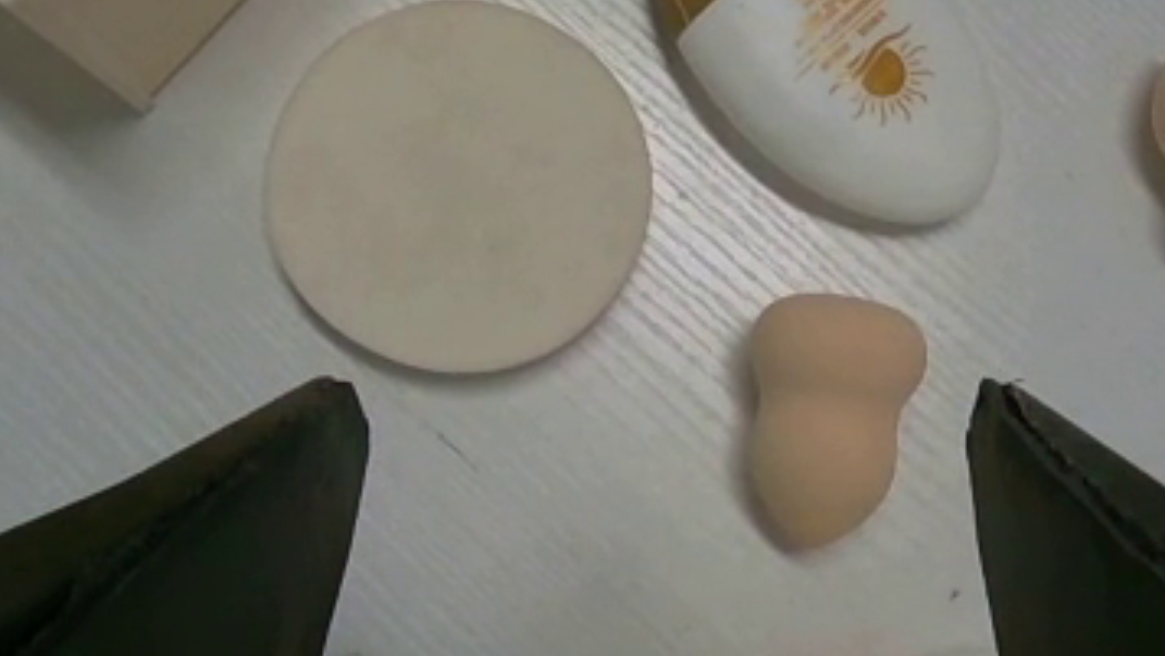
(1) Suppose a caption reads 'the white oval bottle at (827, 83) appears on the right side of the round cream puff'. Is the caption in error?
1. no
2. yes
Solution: 1. no
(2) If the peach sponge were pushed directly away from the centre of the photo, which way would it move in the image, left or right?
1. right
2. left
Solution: 1. right
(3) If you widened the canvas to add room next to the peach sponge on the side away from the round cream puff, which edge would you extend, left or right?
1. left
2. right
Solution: 2. right
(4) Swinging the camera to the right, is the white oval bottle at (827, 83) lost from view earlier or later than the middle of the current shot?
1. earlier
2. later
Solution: 2. later
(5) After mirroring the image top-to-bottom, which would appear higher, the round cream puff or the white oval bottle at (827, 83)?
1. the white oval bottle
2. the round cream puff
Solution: 2. the round cream puff
